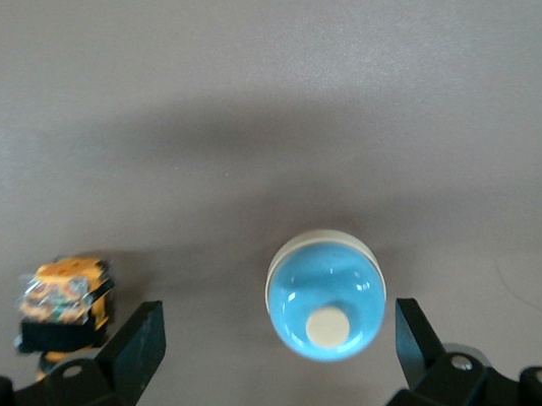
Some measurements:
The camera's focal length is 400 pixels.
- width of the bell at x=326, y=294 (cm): 6.0
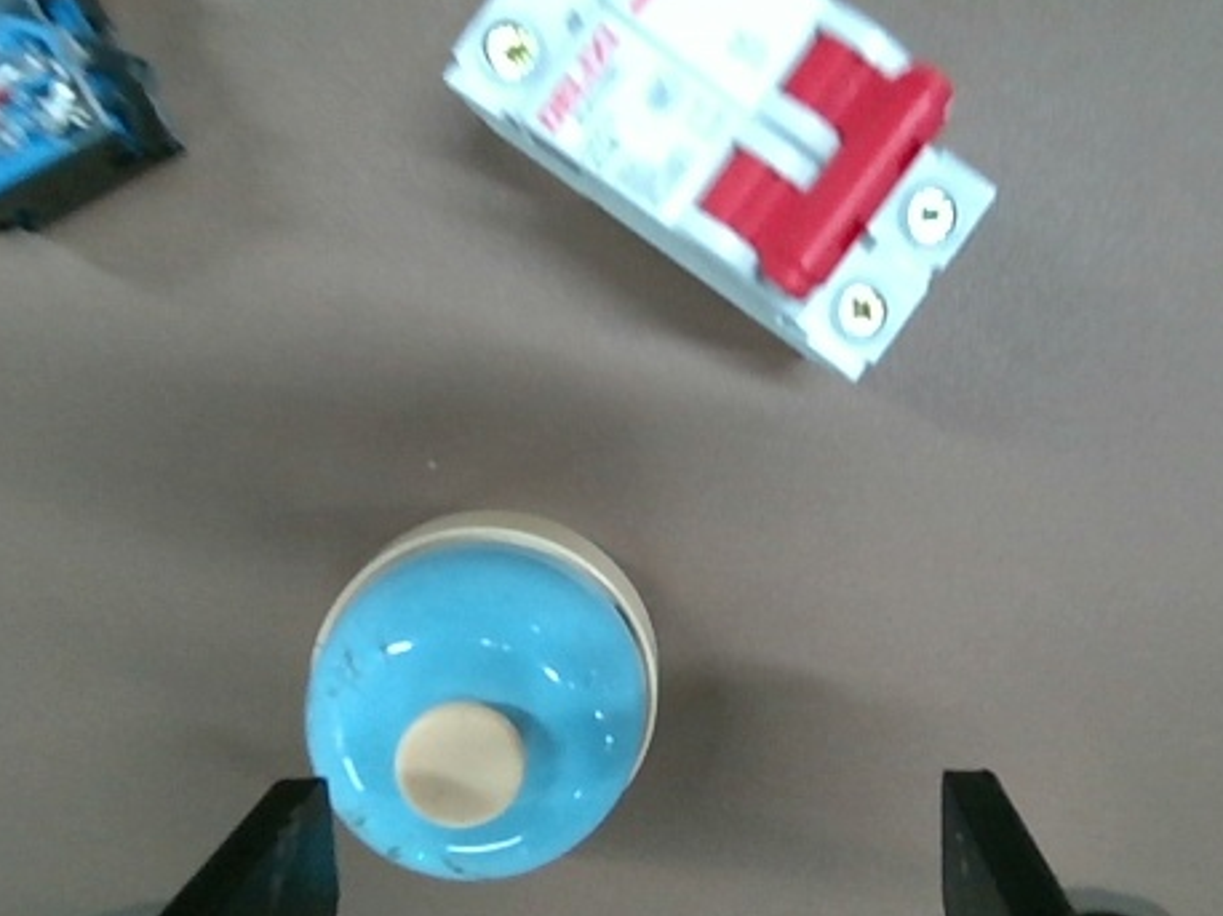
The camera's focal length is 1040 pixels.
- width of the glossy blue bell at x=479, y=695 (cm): 5.8
